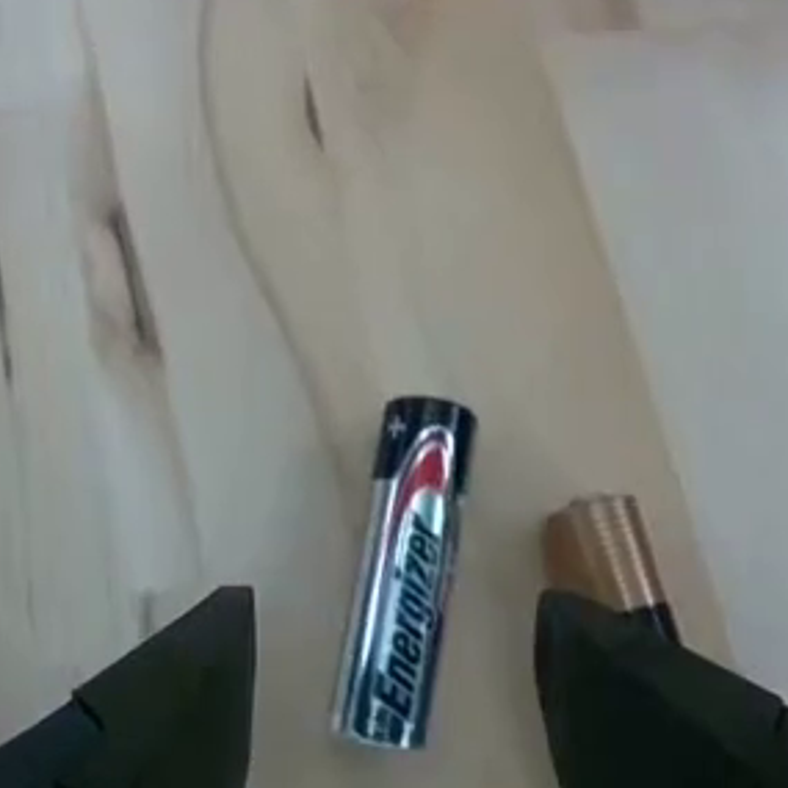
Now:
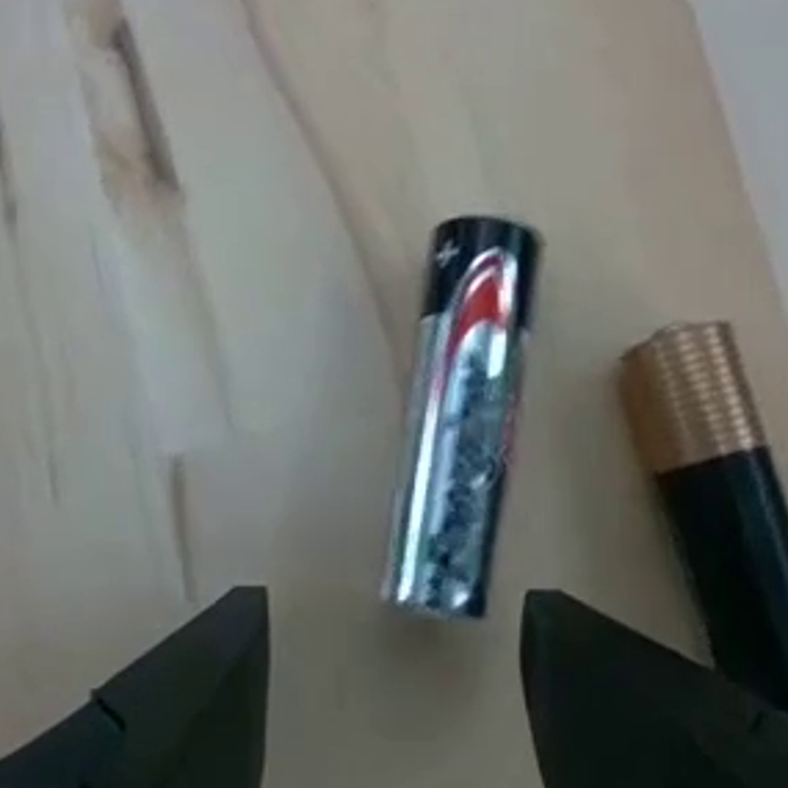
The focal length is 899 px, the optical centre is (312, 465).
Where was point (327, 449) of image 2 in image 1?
[285, 593]
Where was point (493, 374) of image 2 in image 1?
[435, 533]
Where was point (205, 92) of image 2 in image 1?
[189, 274]
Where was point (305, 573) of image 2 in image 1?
[261, 707]
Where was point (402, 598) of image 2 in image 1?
[351, 730]
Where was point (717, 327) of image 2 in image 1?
[624, 500]
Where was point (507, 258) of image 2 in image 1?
[447, 433]
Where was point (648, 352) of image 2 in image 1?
[565, 518]
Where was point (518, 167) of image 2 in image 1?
[456, 353]
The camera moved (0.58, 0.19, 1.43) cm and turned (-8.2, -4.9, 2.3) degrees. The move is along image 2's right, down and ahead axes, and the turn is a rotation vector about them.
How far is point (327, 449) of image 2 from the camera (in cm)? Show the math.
Match in image 1: (285, 593)
Lens distortion: small
With the camera's turn undone = (285, 593) rotated by (8.2, 4.9, -2.3) degrees = (364, 463)
Parallax in x = 364 - 327 = 37 px
Pixels from centre = 364 - 312 = 52 px
Depth = (focal length * move right - pixels from centre * move ahead) / parallax = (899 * 0.58 - 52 * 1.43) / 37 = (521.42 - 74.36) / 37 = 447.06 / 37 = 12.1 cm
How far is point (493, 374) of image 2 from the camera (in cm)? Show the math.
Match in image 1: (435, 533)
Lens distortion: small
With the camera's turn undone = (435, 533) rotated by (8.2, 4.9, -2.3) degrees = (515, 397)
Parallax in y = 397 - 374 = 23 px
Pixels from centre = 397 - 465 = -68 px
Depth = (focal length * move down - pixels from centre * move ahead) / parallax = (899 * 0.19 - (-68) * 1.43) / 23 = (170.81 - (-97.24)) / 23 = 268.05 / 23 = 11.7 cm
